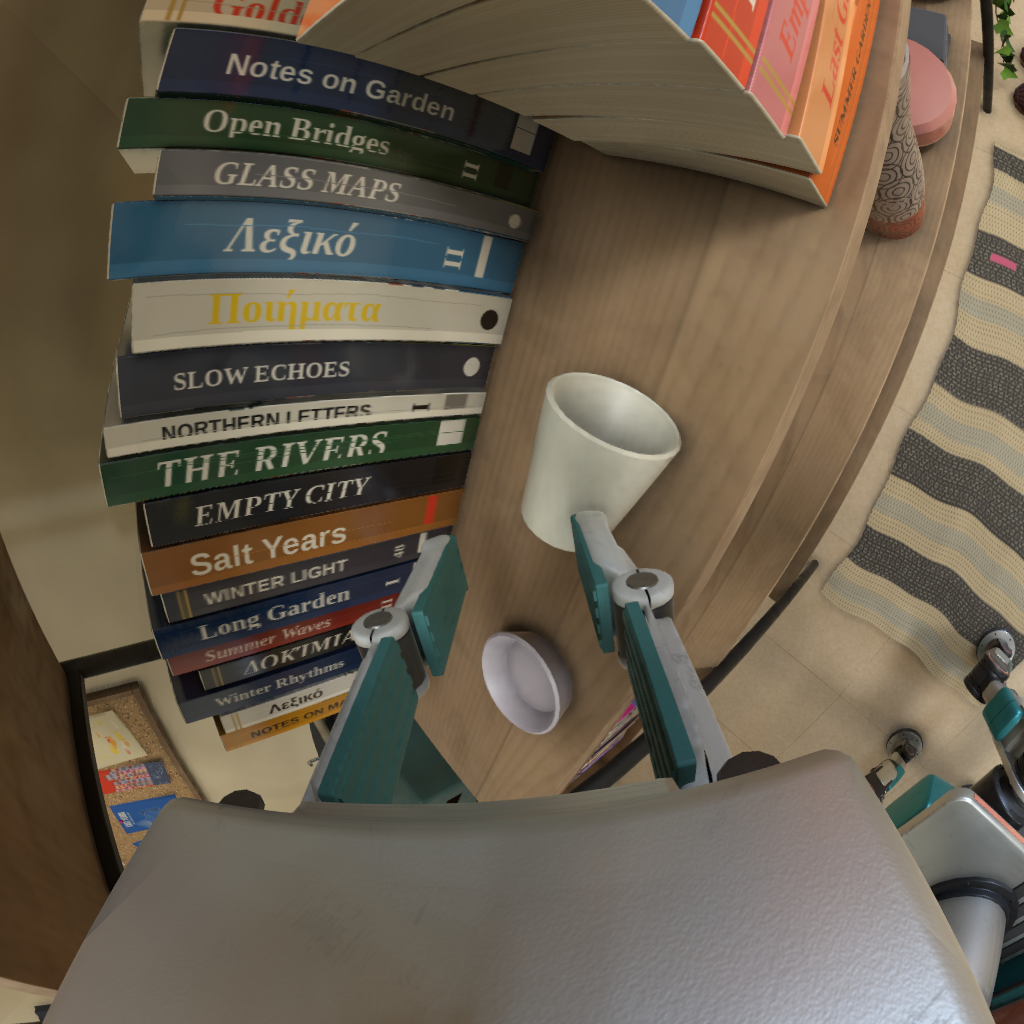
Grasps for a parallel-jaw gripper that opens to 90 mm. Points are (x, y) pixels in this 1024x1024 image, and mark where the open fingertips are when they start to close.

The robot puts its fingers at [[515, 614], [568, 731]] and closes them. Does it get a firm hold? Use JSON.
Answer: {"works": true}

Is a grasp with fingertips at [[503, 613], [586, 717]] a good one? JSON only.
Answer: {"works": true}

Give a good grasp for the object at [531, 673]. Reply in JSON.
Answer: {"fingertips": [[504, 615], [570, 733]]}

